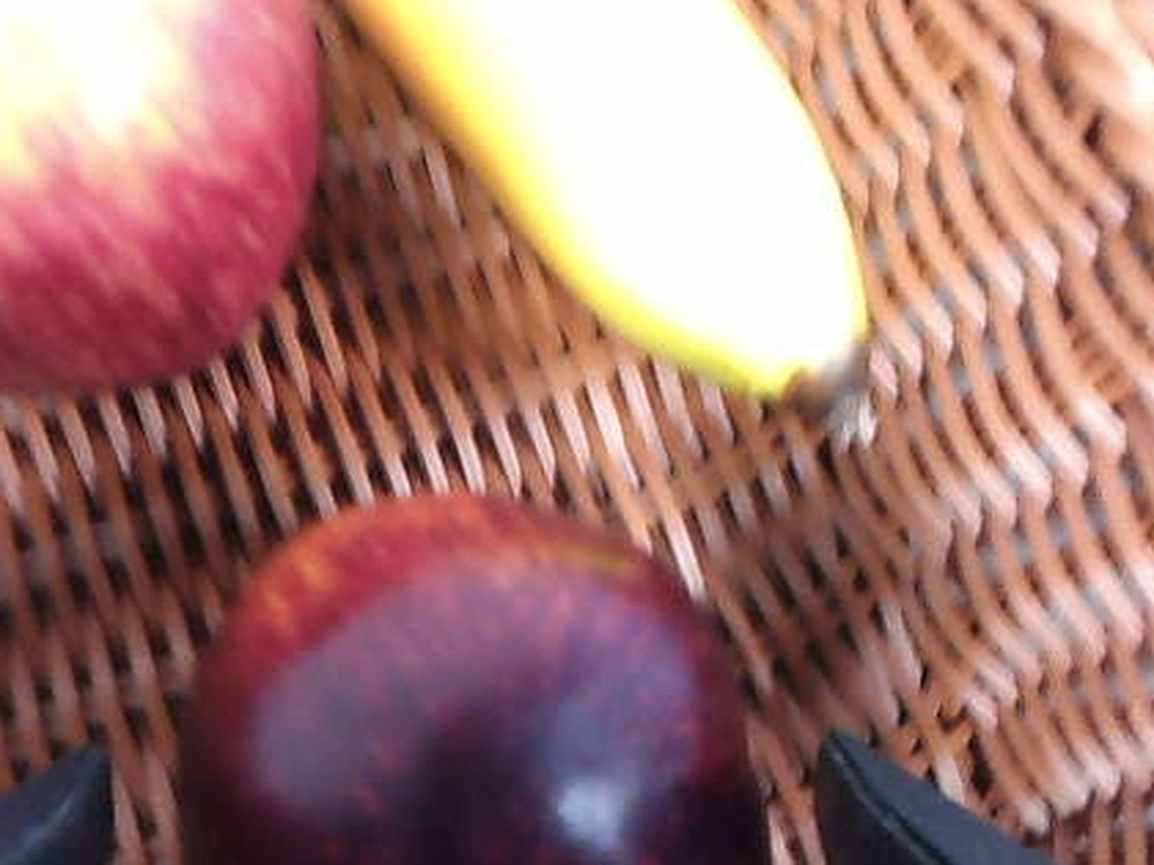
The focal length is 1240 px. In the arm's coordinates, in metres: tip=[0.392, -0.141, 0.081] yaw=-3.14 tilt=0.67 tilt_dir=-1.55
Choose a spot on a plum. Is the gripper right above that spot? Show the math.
Plum: pixel (476, 808)
Spot straight below the gripper: (478, 776)
Error right in the image ~ 0.000 m
Error up in the image ~ -0.004 m
Image right, in the arm's axes = (cos(yaw), sin(yaw)) = (cos(-3.14), sin(-3.14)) = (-1.000, -0.002)
Image up, in the arm's axes = (-sin(yaw), cos(yaw)) = (0.002, -1.000)
Move = error right * image right + error up * image up = 0.000 * (-1.000, -0.002) + (-0.004) * (0.002, -1.000) = (0.000, 0.004) m
Target = tip + move = (0.392, -0.141) + (0.000, 0.004) = (0.392, -0.137) m
Length of the move = sqrt(0.000**2 + 0.004**2) = 0.004 m
Lined up (within 0.02 m)? 0.004 < 0.02, so yes
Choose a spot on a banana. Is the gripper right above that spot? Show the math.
Banana: pixel (586, 91)
Spot straight below the gripper: (478, 776)
Error right in the image ~ 0.013 m
Error up in the image ~ 0.076 m
Image right, in the arm's axes = (cos(yaw), sin(yaw)) = (cos(-3.14), sin(-3.14)) = (-1.000, -0.002)
Image up, in the arm's axes = (-sin(yaw), cos(yaw)) = (0.002, -1.000)
Move = error right * image right + error up * image up = 0.013 * (-1.000, -0.002) + 0.076 * (0.002, -1.000) = (-0.013, -0.076) m
Target = tip + move = (0.392, -0.141) + (-0.013, -0.076) = (0.379, -0.217) m
Length of the move = sqrt((-0.013)**2 + (-0.076)**2) = 0.077 m
Lined up (within 0.02 m)? 0.077 >= 0.02, so no
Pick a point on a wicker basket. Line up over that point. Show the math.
Wicker basket: pixel (1108, 366)
Spot straight below the gripper: (478, 776)
Error right in the image ~ 0.070 m
Error up in the image ~ 0.044 m
Image right, in the arm's axes = (cos(yaw), sin(yaw)) = (cos(-3.14), sin(-3.14)) = (-1.000, -0.002)
Image up, in the arm's axes = (-sin(yaw), cos(yaw)) = (0.002, -1.000)
Move = error right * image right + error up * image up = 0.070 * (-1.000, -0.002) + 0.044 * (0.002, -1.000) = (-0.070, -0.044) m
Target = tip + move = (0.392, -0.141) + (-0.070, -0.044) = (0.322, -0.185) m
Length of the move = sqrt((-0.070)**2 + (-0.044)**2) = 0.083 m
Lined up to begin with (within 0.02 m)? 0.083 >= 0.02, so no
